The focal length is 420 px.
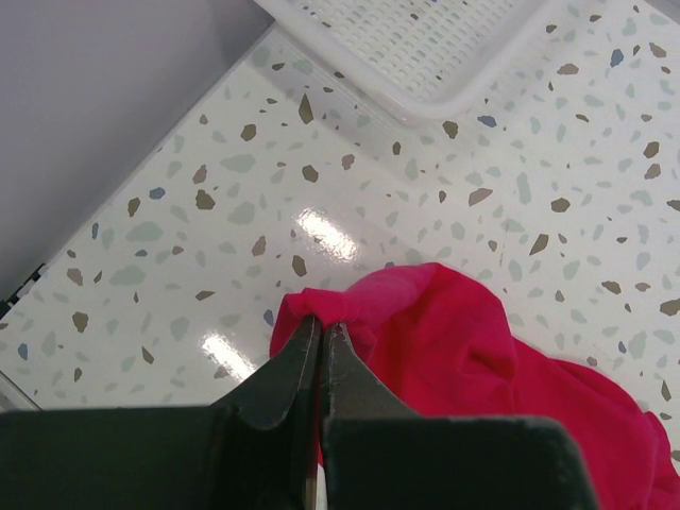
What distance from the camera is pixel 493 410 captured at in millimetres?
329

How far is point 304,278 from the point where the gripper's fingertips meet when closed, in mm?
248

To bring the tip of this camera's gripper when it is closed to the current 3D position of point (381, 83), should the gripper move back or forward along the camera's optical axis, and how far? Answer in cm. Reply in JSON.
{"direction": "forward", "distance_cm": 16.2}

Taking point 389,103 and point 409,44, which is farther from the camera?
point 409,44

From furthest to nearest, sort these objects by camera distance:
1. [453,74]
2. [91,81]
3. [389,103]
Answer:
[453,74]
[91,81]
[389,103]

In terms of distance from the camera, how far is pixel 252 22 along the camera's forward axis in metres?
0.439

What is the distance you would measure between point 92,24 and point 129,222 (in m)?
0.170

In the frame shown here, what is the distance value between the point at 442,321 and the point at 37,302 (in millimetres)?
378

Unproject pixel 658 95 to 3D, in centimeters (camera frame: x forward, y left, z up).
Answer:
(42.0, -31.9, 16.7)

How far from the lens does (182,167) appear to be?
0.411m

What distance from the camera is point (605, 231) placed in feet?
1.312

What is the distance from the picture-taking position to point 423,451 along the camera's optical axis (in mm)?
32

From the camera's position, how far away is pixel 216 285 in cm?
39.3

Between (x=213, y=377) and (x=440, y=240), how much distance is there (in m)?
0.249

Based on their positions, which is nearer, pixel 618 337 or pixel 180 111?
pixel 618 337

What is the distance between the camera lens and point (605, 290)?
1.285ft

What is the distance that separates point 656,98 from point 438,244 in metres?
0.275

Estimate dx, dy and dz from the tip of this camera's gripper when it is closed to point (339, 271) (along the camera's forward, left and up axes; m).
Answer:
(0.247, -0.001, 0.012)

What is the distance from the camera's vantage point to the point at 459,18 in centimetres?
42.9

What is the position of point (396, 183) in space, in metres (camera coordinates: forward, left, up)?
(0.407, -0.049, 0.074)

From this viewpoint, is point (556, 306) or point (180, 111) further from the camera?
point (180, 111)

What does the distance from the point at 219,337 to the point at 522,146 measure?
0.350m

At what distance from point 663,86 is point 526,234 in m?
0.217

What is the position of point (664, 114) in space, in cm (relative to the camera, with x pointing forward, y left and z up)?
(41.7, -32.3, 14.7)

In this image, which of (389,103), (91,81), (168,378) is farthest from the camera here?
(168,378)

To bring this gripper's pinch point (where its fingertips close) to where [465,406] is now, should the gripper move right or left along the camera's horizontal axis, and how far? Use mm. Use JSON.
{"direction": "right", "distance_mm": 102}

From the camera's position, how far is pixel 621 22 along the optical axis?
43.2 centimetres
